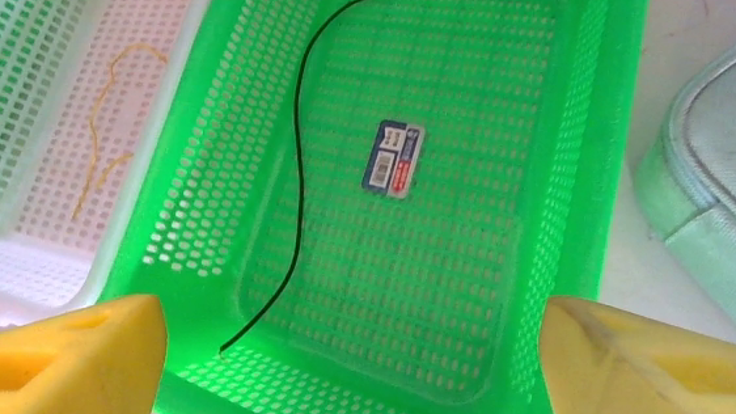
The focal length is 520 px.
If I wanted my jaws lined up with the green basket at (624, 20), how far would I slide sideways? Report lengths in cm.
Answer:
Estimate: 13.8 cm right.
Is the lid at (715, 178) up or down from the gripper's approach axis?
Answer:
Move the gripper down.
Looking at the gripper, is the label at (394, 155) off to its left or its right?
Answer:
Right, judging by the image.
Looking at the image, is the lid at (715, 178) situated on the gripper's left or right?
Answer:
Easy: right.
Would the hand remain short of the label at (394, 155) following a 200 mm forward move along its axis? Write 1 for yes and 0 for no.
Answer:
1
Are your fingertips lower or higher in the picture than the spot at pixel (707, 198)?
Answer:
The fingertips are lower in the picture.
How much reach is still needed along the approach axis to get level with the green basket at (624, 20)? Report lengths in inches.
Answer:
About 7.5 in, forward only.
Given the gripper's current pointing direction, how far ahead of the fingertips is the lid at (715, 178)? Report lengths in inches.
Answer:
5.0 in along the approach axis.
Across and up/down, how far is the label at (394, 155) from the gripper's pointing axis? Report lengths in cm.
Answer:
Move 3.1 cm right and 10.6 cm down.
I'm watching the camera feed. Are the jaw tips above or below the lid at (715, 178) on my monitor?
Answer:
The jaw tips appear below the lid at (715, 178) in the image.
